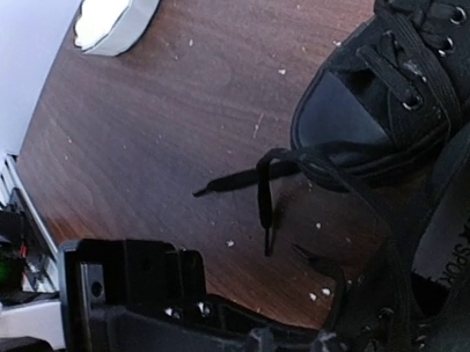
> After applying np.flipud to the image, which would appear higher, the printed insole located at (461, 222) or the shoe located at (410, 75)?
the printed insole
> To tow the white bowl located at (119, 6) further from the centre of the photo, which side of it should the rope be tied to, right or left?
left
